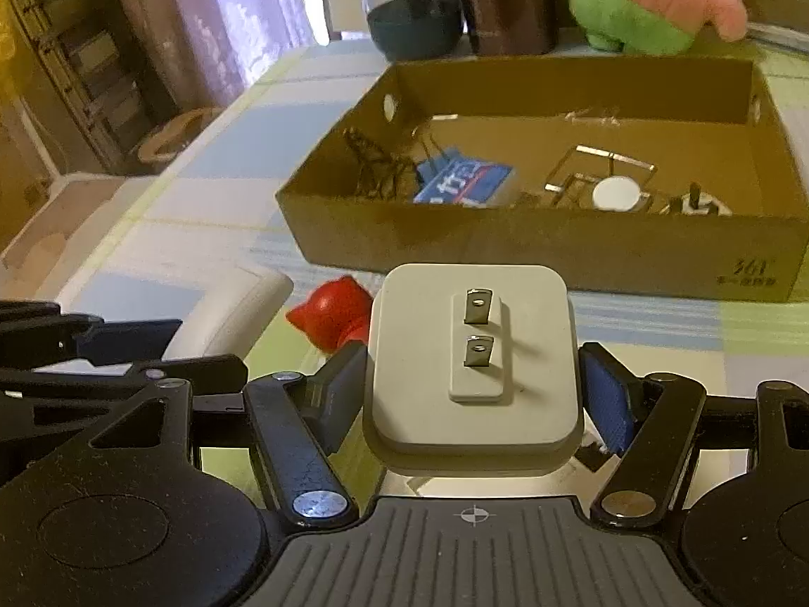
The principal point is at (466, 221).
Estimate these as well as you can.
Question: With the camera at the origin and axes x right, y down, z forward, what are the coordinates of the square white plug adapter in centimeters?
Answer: (0.0, 3.6, 11.4)

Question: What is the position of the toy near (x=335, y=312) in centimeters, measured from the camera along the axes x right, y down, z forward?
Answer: (-7.8, 4.9, 29.0)

